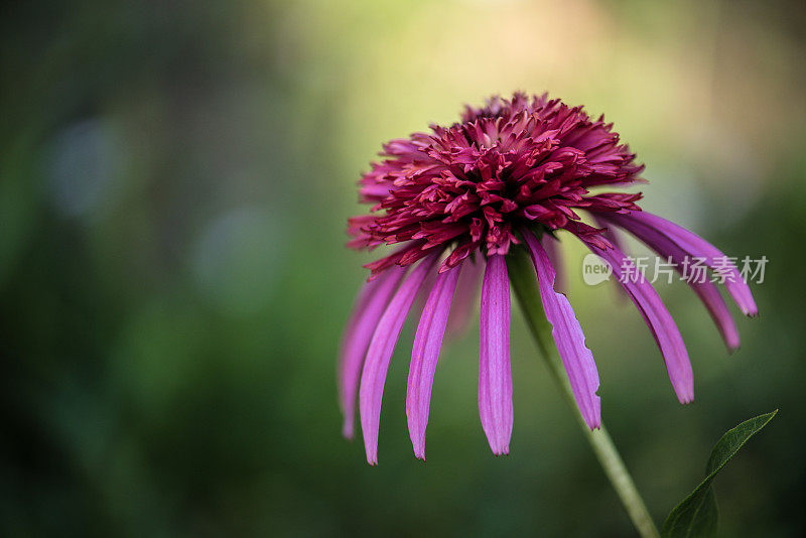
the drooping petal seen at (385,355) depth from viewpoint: 14.7 cm
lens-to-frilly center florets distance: 14.3 cm
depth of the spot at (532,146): 14.5 cm
